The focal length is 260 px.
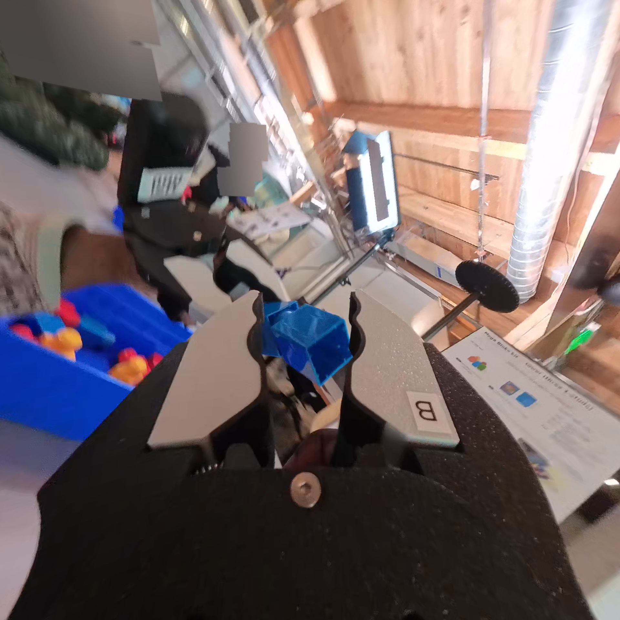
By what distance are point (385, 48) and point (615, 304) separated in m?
3.34

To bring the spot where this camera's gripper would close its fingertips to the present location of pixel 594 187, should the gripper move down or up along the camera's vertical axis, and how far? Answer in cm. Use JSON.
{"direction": "up", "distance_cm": 101.0}

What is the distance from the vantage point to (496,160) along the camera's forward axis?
2695 millimetres

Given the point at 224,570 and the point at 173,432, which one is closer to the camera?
the point at 224,570

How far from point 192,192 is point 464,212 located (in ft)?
11.08

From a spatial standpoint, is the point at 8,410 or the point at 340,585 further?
the point at 8,410

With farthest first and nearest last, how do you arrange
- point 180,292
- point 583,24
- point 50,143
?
point 583,24
point 50,143
point 180,292

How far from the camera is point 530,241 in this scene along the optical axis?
6.754ft

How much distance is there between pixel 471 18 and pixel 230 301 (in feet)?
10.71

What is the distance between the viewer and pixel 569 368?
4074 mm

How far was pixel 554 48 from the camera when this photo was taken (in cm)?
121.1

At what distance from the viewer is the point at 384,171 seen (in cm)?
77.6

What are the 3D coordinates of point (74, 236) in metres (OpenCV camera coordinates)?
(-0.213, -0.066, 0.235)

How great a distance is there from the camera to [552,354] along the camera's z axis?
126.57 inches

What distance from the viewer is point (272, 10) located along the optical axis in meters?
3.76

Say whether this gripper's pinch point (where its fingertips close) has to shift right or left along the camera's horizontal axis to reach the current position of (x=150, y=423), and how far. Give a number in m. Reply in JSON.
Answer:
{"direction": "left", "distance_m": 0.038}

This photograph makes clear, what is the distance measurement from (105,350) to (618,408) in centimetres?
578.9

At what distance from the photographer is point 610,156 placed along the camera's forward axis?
64.74 inches

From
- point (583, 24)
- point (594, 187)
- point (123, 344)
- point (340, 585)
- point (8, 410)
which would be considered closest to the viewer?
point (340, 585)

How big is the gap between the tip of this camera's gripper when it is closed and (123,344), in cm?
45.6

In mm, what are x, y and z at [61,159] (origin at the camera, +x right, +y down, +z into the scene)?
(-698, -423, 730)

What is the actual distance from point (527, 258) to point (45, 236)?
288.8 centimetres

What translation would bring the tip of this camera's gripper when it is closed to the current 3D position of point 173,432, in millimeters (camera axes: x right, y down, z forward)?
(-32, 39, -81)

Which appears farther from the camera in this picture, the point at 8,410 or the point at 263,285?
the point at 8,410

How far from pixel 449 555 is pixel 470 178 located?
12.937ft

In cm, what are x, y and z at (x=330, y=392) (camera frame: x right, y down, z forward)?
(15.9, 65.3, 205.2)

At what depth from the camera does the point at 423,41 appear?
8.142ft
